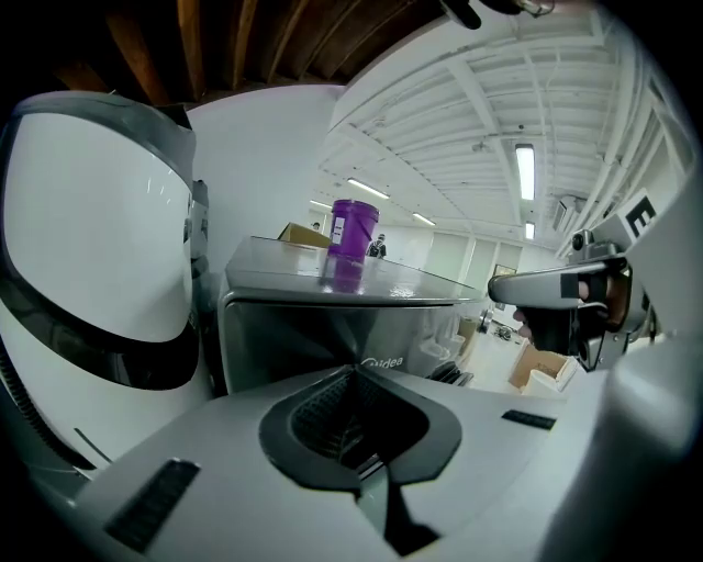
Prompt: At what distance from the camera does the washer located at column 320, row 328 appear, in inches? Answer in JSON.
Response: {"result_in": 3.7}

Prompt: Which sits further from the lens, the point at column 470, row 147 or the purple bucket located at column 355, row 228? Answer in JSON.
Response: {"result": "point at column 470, row 147"}

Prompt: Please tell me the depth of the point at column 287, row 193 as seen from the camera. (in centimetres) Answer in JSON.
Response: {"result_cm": 126.5}

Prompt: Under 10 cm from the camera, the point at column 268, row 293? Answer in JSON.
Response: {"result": true}

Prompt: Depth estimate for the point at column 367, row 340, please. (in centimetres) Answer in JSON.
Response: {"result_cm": 11.4}

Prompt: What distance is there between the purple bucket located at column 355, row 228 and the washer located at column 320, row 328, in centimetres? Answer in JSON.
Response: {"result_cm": 46.2}

